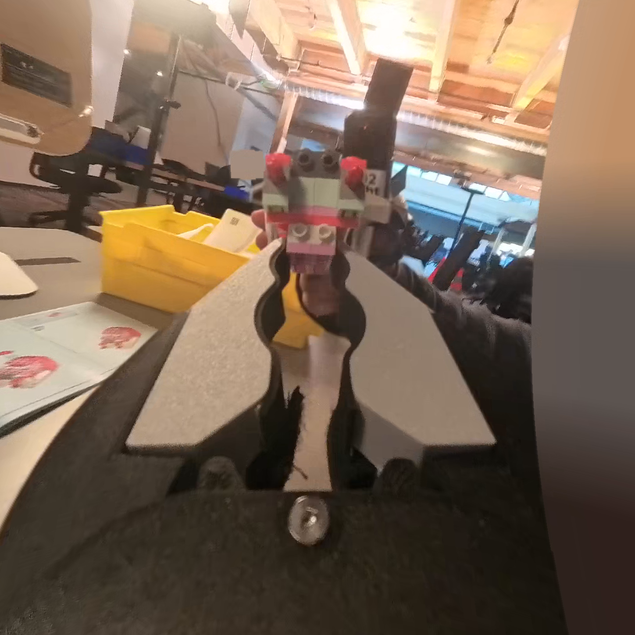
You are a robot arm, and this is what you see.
the counter at pixel <65, 282> observed depth (cm): 43.6
the surface at <223, 329> observed depth (cm): 9.0
the surface at <515, 44> observed depth (cm): 390.4
the surface at <357, 238> observed depth (cm): 21.6
the surface at <102, 12> observed depth (cm): 409.0
the surface at <450, 413> observed depth (cm): 7.2
